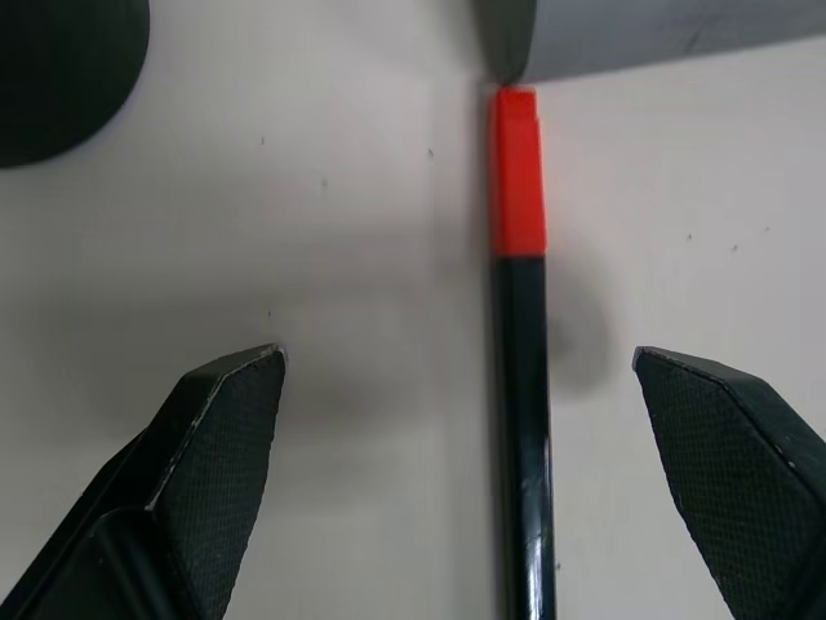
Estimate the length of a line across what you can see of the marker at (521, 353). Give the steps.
Actual span: about 1.1 cm
Opposite edges: (495, 354), (546, 353)
Span in the image = sqrt((546 - 495)^2 + (354 - 353)^2) = 51 px
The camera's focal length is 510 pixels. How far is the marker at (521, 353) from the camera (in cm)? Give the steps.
Distance from the camera = focal length * actual span / span in the image = 510 * 1.1 / 51 = 11.0 cm
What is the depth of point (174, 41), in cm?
11.3
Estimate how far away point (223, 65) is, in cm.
11.3
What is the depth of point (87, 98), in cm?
10.5
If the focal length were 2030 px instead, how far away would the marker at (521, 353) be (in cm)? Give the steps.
Distance from the camera = focal length * actual span / span in the image = 2030 * 1.1 / 51 = 43.8 cm
